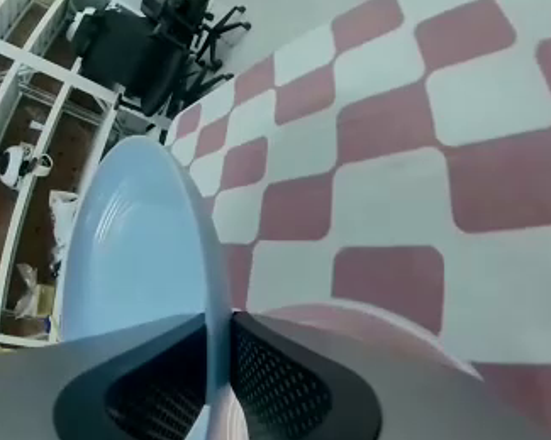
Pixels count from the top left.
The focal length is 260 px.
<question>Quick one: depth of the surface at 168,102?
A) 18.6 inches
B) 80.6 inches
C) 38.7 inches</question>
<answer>B) 80.6 inches</answer>
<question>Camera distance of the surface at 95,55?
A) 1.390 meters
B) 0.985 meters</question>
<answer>A) 1.390 meters</answer>
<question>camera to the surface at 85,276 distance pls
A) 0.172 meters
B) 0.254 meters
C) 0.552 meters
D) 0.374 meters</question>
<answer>A) 0.172 meters</answer>
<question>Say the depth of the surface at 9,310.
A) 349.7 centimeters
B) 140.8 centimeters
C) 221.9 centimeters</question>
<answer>B) 140.8 centimeters</answer>
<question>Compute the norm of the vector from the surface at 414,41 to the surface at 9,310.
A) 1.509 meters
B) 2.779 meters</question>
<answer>B) 2.779 meters</answer>
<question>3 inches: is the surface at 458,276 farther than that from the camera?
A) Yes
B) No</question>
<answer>A) Yes</answer>
